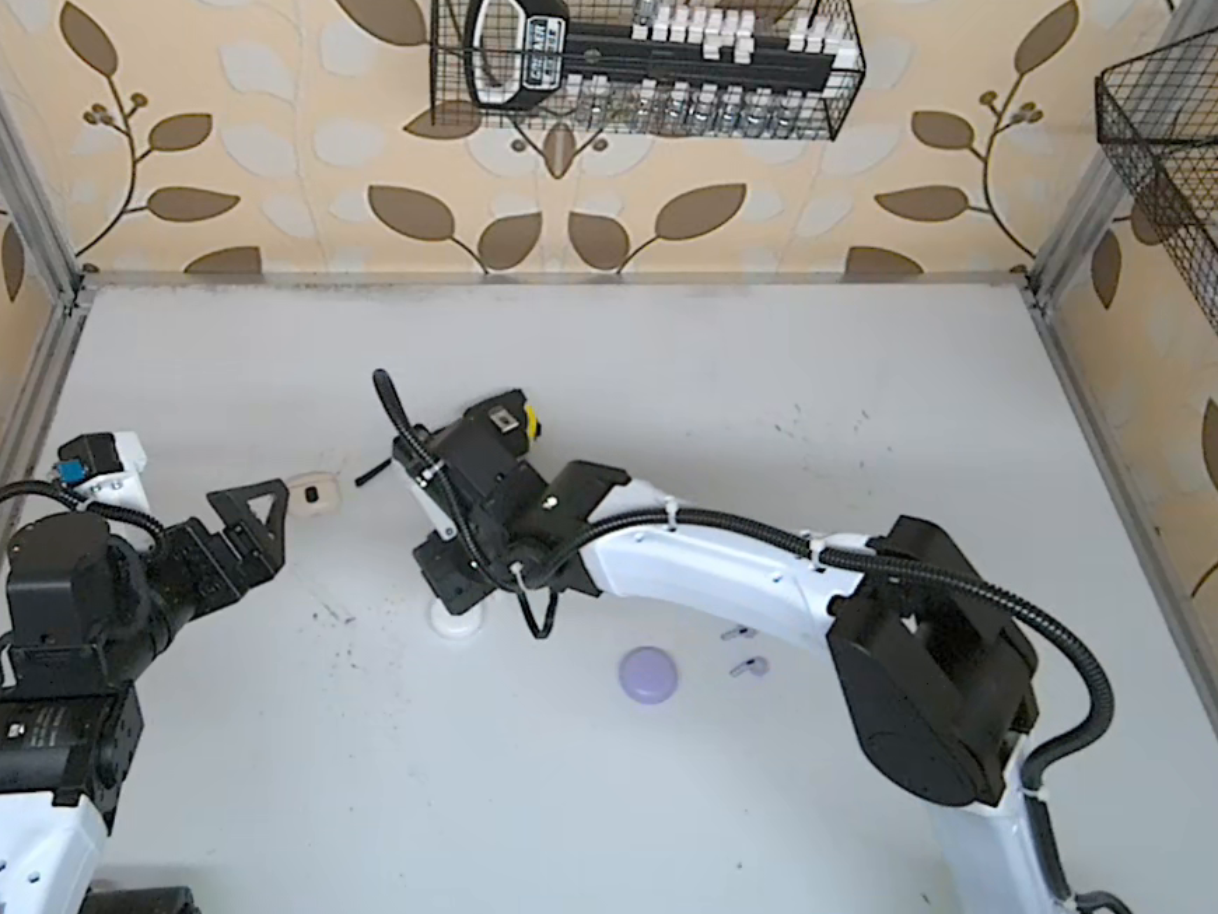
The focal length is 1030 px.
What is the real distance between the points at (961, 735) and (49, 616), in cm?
48.4
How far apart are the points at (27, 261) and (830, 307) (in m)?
0.94
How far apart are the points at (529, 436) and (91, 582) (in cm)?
54.3
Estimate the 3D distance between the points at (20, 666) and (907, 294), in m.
1.03
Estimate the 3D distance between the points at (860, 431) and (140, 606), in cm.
76.8
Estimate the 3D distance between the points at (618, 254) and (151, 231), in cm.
55.2
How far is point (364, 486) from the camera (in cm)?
103.7
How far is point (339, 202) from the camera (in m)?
1.18
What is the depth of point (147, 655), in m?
0.64
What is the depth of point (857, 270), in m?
1.26
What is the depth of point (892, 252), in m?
1.24
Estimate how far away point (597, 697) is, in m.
0.90
